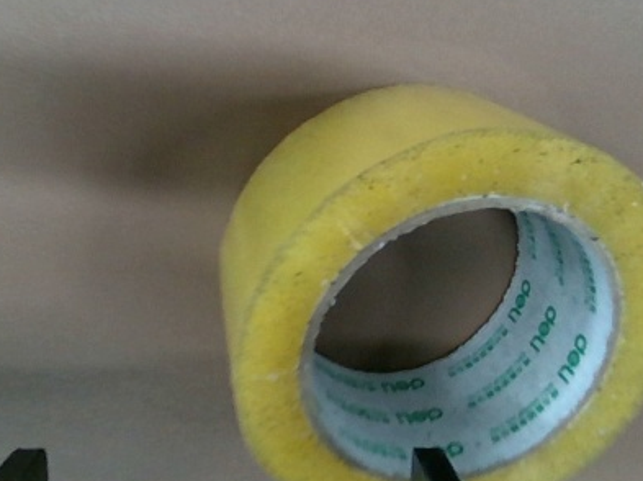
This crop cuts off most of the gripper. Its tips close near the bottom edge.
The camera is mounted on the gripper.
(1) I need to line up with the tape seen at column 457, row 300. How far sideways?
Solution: Right: 0.070 m
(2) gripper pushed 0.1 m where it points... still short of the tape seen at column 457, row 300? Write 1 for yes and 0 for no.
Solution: 0
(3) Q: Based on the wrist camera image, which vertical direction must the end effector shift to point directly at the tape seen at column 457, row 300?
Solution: Up
